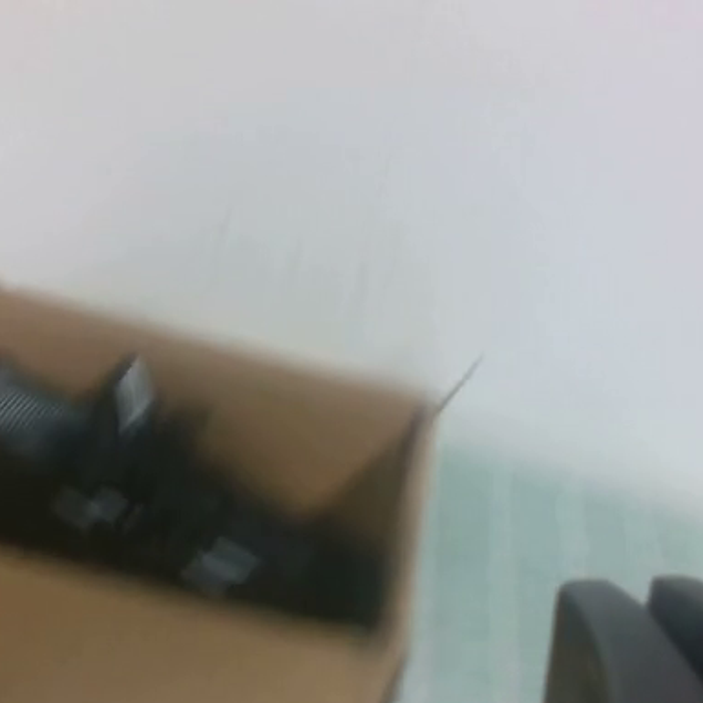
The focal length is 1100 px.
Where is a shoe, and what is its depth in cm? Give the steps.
Position in the image: (95, 479)
Edge pixels: (142, 575), (187, 411)
Size in the image = sqrt((187 - 142)^2 + (575 - 411)^2) = 170 px
Real size: about 9.3 cm
Distance = focal length * real size / size in the image = 1100 * 9.3 / 170 = 60.2 cm
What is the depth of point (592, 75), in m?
0.669
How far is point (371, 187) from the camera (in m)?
0.736
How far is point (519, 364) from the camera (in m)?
0.773
